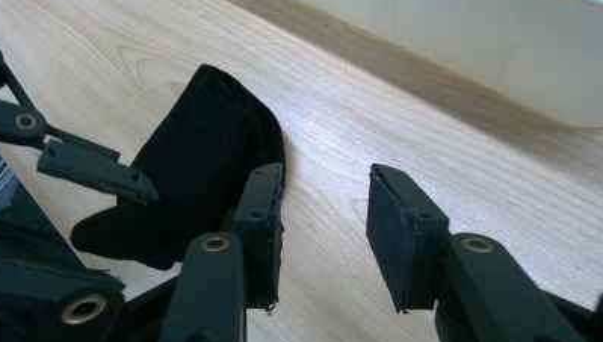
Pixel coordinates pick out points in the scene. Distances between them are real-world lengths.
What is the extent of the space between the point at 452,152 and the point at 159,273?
178mm

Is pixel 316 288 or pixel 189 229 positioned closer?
pixel 189 229

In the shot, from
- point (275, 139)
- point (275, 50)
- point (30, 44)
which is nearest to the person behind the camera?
point (275, 139)

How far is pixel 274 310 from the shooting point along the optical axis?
0.17 m

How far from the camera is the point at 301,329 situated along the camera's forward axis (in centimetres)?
16.4

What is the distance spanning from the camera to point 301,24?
220mm

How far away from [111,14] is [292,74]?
0.611 feet

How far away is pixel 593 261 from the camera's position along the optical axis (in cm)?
14.2

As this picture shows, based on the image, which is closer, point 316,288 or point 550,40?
point 550,40

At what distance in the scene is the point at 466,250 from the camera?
6.6 cm

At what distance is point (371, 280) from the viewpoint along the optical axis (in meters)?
0.16

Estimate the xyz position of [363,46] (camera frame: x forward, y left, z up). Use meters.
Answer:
(0.202, -0.038, 0.077)

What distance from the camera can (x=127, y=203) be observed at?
0.14 meters

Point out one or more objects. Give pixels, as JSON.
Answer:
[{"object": "sock", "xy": [195, 170]}]

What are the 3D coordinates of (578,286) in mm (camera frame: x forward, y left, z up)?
(141, -118, -49)

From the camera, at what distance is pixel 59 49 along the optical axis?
0.28 metres

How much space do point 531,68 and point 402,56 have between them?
70 millimetres

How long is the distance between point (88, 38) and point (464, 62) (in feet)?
0.96
